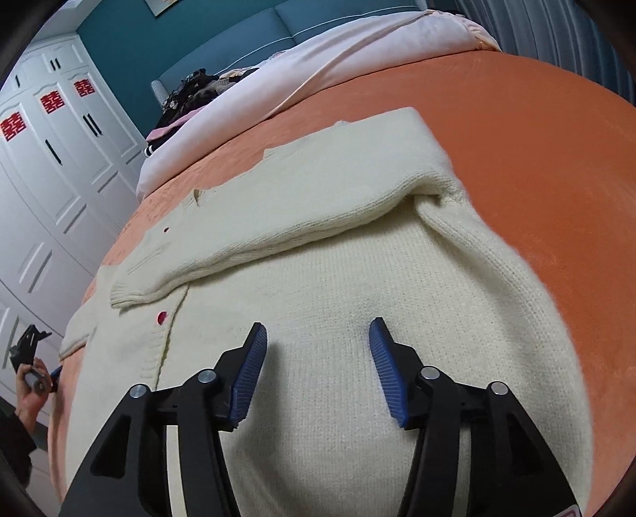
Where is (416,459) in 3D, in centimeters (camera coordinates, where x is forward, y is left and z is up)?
(4.4, -2.4, -4.7)

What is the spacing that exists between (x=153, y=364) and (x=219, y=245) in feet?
0.363

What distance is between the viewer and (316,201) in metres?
0.173

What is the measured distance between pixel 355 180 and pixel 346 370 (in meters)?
0.125

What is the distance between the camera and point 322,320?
0.403 ft

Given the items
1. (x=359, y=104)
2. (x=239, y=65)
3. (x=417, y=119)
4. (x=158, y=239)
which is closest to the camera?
(x=417, y=119)

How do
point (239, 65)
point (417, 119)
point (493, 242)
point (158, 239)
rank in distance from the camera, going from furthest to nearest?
point (239, 65) → point (158, 239) → point (417, 119) → point (493, 242)

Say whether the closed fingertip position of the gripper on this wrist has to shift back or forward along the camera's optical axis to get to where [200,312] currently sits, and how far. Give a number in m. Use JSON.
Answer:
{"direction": "forward", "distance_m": 0.038}

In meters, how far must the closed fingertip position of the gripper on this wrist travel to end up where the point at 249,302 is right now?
0.053

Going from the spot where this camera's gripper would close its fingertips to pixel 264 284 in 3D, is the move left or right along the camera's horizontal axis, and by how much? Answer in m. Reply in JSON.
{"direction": "left", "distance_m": 0.036}

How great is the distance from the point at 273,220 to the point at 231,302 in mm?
67

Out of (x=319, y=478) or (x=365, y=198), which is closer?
(x=319, y=478)

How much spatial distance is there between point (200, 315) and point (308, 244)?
9.4 centimetres

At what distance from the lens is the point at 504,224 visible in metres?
0.121

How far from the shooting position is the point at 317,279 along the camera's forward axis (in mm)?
141

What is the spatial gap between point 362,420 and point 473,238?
98mm

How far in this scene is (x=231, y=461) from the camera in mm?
89

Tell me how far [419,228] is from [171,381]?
7.51 inches

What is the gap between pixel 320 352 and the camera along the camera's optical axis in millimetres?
112

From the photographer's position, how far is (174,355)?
0.149m

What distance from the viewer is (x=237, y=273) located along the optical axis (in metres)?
0.178

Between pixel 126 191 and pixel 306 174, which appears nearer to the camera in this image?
pixel 306 174

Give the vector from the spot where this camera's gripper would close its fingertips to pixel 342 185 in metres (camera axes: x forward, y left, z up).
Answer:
(0.042, -0.015, 0.097)

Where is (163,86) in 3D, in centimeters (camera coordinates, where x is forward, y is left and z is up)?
(110.2, 107.7, 126.1)

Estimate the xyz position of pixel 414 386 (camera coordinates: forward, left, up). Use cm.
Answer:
(7.0, -3.1, -3.8)

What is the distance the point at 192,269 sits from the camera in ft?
0.624

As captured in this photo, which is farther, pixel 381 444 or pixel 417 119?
pixel 417 119
